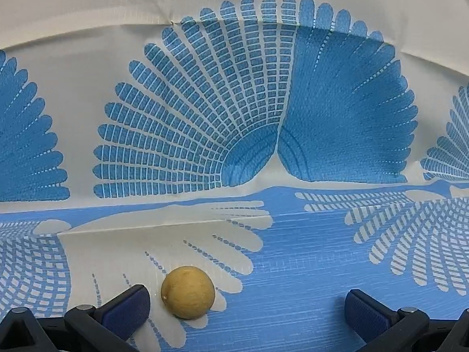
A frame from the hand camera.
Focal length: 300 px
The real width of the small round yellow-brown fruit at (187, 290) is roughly 1 inch.
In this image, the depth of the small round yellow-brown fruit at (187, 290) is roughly 5 inches.
